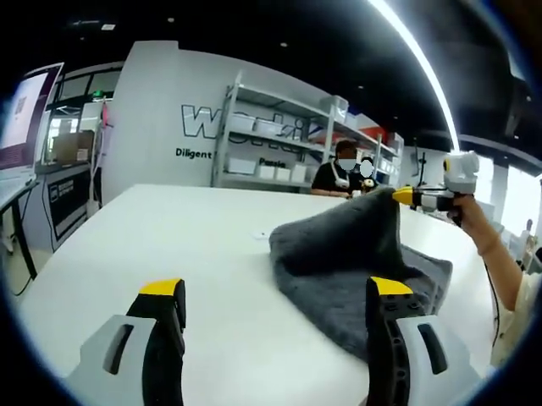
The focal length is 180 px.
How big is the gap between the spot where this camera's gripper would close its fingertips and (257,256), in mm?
213

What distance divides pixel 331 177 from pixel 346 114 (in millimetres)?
1877

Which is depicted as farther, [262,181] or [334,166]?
[262,181]

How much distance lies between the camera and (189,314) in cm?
16.2

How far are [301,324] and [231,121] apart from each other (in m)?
2.401

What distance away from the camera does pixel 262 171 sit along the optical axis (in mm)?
2474

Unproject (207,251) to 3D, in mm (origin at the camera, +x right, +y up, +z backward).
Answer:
(-125, -90, -310)

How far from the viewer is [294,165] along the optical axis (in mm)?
2740

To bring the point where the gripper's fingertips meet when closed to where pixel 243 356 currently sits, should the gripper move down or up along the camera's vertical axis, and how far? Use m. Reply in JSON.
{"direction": "down", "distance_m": 0.097}

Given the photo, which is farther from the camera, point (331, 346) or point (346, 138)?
point (346, 138)

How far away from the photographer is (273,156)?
2.898 meters

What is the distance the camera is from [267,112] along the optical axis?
264.2 centimetres

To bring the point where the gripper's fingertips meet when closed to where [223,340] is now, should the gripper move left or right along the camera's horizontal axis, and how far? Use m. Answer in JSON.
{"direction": "left", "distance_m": 0.049}

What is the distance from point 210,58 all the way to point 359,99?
9.988ft

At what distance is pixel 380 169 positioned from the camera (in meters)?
3.417

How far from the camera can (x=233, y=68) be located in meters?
2.168

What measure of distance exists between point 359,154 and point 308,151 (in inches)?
39.97

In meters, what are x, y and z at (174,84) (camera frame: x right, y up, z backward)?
(-1.396, 1.673, -1.822)

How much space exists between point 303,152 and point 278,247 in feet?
9.883

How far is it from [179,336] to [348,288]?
25.9cm

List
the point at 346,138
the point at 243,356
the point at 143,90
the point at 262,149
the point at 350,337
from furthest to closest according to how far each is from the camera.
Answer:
1. the point at 346,138
2. the point at 262,149
3. the point at 143,90
4. the point at 350,337
5. the point at 243,356

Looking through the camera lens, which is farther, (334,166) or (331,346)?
(334,166)

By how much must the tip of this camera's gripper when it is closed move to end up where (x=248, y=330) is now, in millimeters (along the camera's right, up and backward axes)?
(-26, -89, -36)

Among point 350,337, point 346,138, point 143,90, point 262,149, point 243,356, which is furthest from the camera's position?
point 346,138

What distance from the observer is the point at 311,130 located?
10.087 ft

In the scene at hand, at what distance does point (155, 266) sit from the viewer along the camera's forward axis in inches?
8.92

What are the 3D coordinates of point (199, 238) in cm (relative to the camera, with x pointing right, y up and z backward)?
(-15.9, -7.4, -35.4)
